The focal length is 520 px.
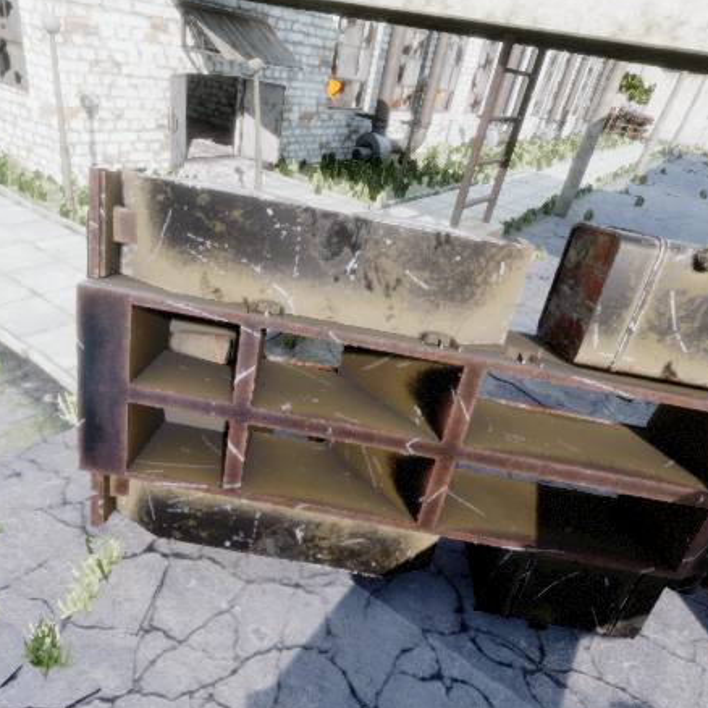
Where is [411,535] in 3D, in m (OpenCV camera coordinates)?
(0.46, 1.51, 4.20)

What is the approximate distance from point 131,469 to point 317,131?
18.4 meters

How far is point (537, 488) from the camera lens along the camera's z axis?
4662 mm

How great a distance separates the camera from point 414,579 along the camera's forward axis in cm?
450

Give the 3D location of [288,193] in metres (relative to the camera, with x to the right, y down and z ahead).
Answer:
(-1.98, -4.69, 15.55)

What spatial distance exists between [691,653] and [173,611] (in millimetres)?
4339

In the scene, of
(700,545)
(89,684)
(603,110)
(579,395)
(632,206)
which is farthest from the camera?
(632,206)

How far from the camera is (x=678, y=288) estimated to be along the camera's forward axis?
3.43 meters

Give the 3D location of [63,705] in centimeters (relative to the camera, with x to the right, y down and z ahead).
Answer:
(-184, 224, 301)

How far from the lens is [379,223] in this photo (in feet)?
10.9

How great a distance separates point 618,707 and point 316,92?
63.2 feet

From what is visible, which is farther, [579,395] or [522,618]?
[579,395]

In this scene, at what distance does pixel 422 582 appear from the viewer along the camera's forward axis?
448cm

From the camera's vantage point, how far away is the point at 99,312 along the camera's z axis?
3.27m

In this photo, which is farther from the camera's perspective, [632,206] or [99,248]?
[632,206]

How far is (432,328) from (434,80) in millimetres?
23150

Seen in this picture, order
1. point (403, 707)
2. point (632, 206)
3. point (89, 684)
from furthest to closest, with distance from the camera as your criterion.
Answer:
point (632, 206) → point (403, 707) → point (89, 684)

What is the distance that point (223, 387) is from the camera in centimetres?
370

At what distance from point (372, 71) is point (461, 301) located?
2073 centimetres

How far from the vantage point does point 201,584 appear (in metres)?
4.01

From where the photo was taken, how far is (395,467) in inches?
155

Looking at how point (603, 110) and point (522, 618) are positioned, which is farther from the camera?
point (603, 110)

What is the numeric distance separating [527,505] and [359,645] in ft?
5.88
